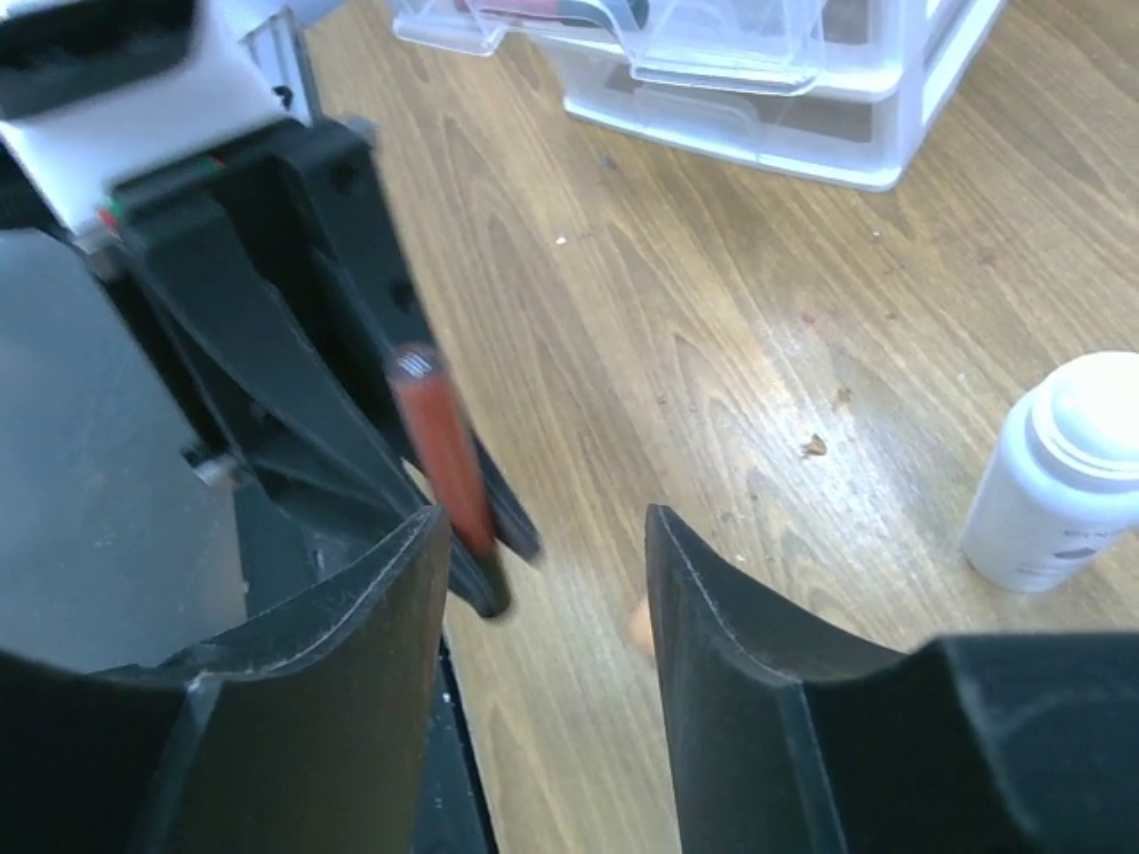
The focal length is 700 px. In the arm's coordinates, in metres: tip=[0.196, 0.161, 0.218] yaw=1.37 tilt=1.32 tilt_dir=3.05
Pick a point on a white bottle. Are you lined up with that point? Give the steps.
White bottle: at (1058, 497)
Where the gripper would land if it went straight down: (725, 642)
Error right in the image ≈ 0.115 m
Error up in the image ≈ 0.016 m
Image right, in the arm's axes = (cos(yaw), sin(yaw)) = (cos(1.37), sin(1.37)) = (0.199, 0.980)
Image up, in the arm's axes = (-sin(yaw), cos(yaw)) = (-0.980, 0.199)
Move = error right * image right + error up * image up = 0.115 * (0.199, 0.980) + 0.016 * (-0.980, 0.199) = (0.007, 0.116) m
New position = tip + move = (0.196, 0.161) + (0.007, 0.116) = (0.203, 0.277) m
Length of the move = sqrt(0.007^2 + 0.116^2) = 0.116 m
Lined up (within 0.02 m)? 0.116 >= 0.02, so no
